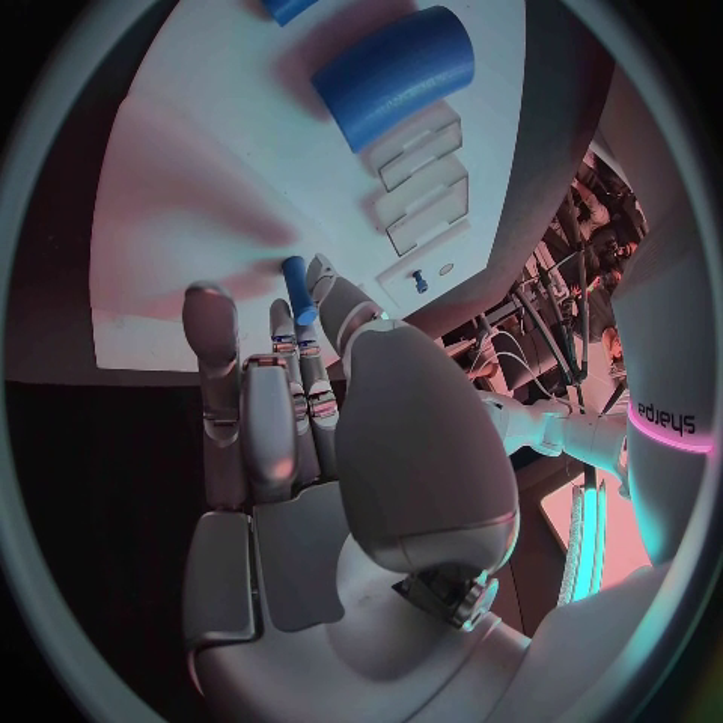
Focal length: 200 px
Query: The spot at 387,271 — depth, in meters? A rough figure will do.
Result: Roughly 0.21 meters.
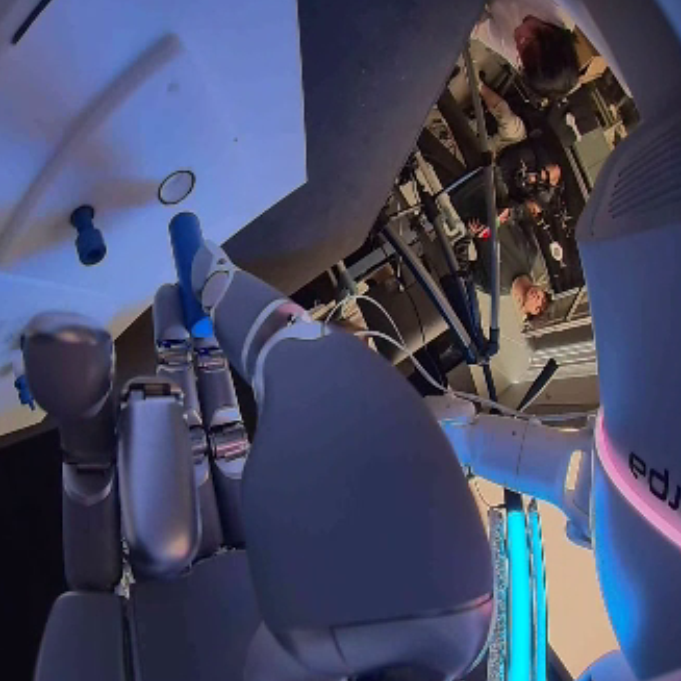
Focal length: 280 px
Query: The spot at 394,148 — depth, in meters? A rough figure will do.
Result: Roughly 0.29 meters.
